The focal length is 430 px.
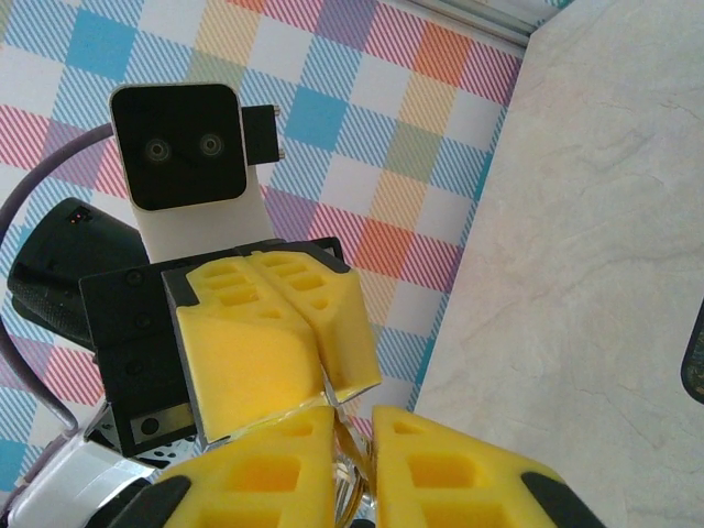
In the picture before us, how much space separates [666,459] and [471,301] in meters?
0.356

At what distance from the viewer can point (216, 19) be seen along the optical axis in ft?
2.247

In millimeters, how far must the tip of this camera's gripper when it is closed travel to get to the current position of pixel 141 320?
92

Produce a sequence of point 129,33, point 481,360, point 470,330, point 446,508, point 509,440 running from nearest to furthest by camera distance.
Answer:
point 446,508
point 509,440
point 481,360
point 470,330
point 129,33

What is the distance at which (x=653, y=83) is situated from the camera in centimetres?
40.1

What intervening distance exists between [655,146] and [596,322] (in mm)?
164

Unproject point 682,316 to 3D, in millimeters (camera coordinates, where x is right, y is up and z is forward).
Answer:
(244, -37, 310)

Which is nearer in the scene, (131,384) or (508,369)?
(131,384)

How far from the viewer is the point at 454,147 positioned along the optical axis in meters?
0.758

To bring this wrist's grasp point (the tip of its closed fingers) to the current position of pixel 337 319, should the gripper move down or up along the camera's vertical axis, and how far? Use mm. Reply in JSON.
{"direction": "up", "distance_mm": 23}

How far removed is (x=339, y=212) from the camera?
0.742 meters

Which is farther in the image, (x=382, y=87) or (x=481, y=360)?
(x=382, y=87)

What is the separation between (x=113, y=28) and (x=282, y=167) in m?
0.334

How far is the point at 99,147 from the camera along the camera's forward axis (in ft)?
2.245

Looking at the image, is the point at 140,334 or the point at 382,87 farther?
the point at 382,87

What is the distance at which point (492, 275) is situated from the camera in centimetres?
59.8

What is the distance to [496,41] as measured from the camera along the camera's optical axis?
29.39 inches

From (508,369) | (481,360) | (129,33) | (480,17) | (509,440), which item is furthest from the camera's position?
(480,17)

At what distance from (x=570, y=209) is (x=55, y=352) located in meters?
0.757

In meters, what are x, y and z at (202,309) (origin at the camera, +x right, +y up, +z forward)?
(-0.035, -0.011, 0.105)

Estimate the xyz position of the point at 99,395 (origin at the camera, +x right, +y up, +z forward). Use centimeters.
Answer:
(-39.6, -20.8, 68.7)

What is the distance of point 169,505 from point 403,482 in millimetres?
32

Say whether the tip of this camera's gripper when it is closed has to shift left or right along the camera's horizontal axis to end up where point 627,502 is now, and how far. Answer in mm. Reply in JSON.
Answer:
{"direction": "right", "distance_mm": 203}

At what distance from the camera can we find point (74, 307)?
0.210 metres

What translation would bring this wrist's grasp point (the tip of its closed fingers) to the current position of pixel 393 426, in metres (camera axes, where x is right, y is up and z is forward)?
(0.007, 0.006, -0.014)

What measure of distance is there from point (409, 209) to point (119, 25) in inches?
21.60

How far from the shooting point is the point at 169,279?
0.412ft
